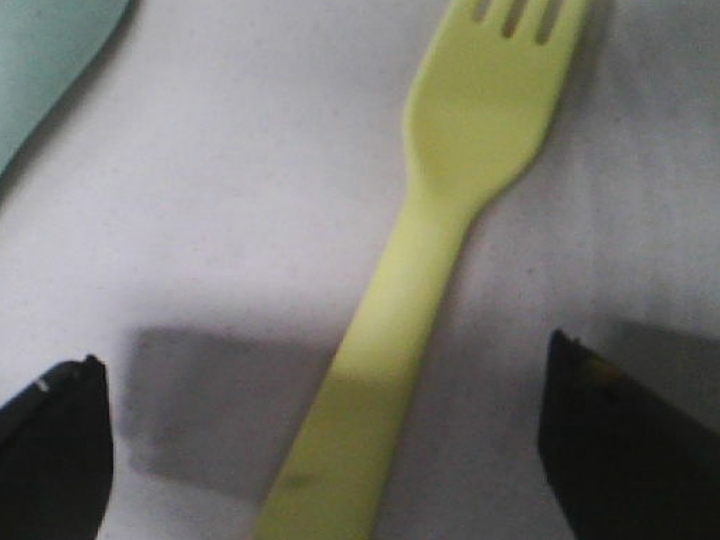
Suppose the camera were aimed squarely at the fork at (493, 68). Which way, left or right, should it pan to center the sage-green spoon at (24, 9)?
a. left
b. right
-> a
Pulling the plate at (189, 231) to centre it in the picture: is the trailing edge its right or left side?
a. right
b. left
-> b
